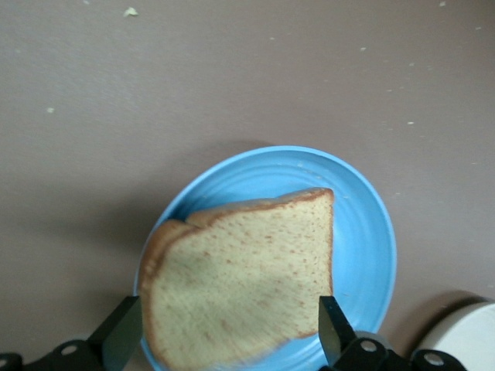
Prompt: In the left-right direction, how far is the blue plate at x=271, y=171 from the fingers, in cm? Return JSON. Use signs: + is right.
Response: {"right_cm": 2.5}

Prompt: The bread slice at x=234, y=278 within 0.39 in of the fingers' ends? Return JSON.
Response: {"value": false}

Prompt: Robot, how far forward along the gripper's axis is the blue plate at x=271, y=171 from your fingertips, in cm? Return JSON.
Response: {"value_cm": 5.3}

